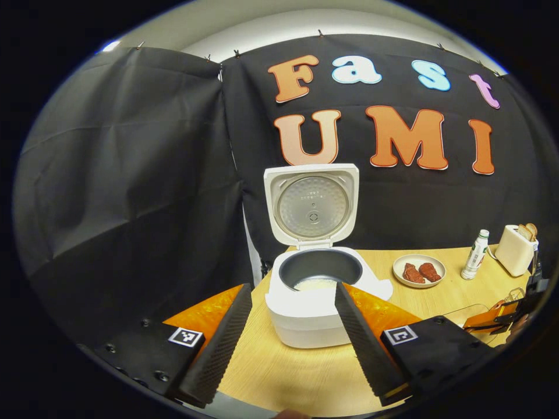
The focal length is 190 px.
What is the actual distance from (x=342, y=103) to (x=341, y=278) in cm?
79.7

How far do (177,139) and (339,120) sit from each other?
28.16 inches

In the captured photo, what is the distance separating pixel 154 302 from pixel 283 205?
661mm

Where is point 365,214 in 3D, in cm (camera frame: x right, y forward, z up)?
(39.2, 78.0, -2.5)

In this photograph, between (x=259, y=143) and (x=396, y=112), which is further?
(x=259, y=143)

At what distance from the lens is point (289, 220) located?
20.42 inches

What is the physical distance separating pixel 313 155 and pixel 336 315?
762mm

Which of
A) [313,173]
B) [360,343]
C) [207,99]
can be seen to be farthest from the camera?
[207,99]

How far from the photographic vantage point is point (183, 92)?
2.176 ft

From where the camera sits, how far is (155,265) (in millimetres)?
568

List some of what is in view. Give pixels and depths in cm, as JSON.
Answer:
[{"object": "white rice cooker", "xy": [312, 297], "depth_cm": 29.0}]

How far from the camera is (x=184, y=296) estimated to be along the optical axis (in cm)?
67.0

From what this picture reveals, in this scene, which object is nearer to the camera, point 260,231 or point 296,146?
point 296,146

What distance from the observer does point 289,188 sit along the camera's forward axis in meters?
0.473

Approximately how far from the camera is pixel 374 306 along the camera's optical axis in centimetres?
9.3

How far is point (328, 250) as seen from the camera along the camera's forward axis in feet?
1.669

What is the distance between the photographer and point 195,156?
0.777 meters

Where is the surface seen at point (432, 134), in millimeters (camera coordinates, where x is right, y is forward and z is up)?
(621, 511, 355)
